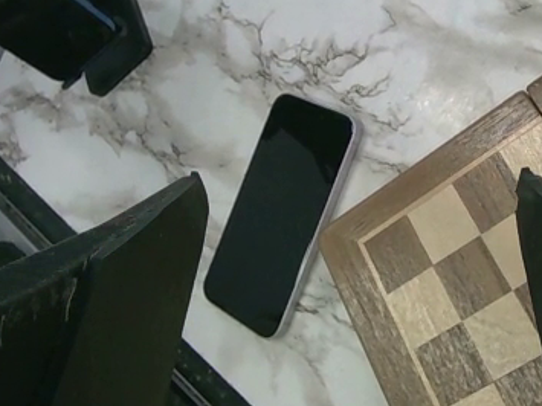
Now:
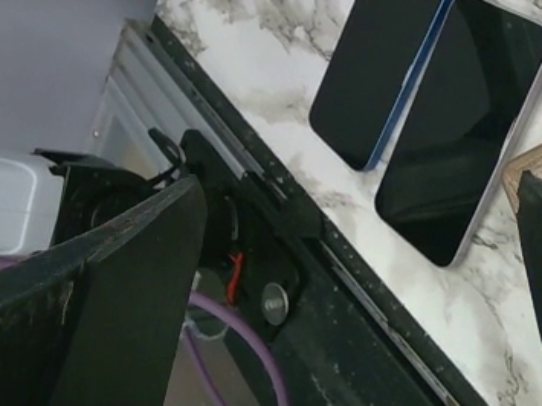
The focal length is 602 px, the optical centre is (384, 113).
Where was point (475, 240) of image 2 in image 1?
[298, 308]
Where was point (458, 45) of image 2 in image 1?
[280, 136]
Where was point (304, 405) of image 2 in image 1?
out of view
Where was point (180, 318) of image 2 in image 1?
on the gripper
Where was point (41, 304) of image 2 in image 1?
on the gripper
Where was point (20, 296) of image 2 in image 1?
on the gripper
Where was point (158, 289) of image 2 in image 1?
on the gripper
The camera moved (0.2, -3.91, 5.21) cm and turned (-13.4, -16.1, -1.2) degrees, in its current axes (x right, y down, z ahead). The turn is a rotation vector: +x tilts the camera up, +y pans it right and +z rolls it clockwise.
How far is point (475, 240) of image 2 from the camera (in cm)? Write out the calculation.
In image 1: (298, 308)
Lens distortion: small
Without the rotation = (298, 308) rotated by (13.4, 16.1, 1.2) degrees = (467, 160)
Disparity in y = 160 − 240 = -80 px
Pixels from centre = 160 − 113 = 47 px
Depth = (focal length × move down − pixels from centre × move ahead) / disparity = (602 × (-3.91) − 47 × 5.21) / (-80) = (-2353.82 − 244.87) / (-80) = -2598.69 / (-80) = 32.5 cm
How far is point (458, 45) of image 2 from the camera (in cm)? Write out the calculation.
In image 1: (280, 136)
Lens distortion: small
Without the rotation = (280, 136) rotated by (13.4, 16.1, 1.2) degrees = (452, -7)
Disparity in y = -7 − 45 = -52 px
Pixels from centre = -7 − 113 = -120 px
Depth = (focal length × move down − pixels from centre × move ahead) / disparity = (602 × (-3.91) − (-120) × 5.21) / (-52) = (-2353.82 − (-625.2)) / (-52) = -1728.62 / (-52) = 33.2 cm
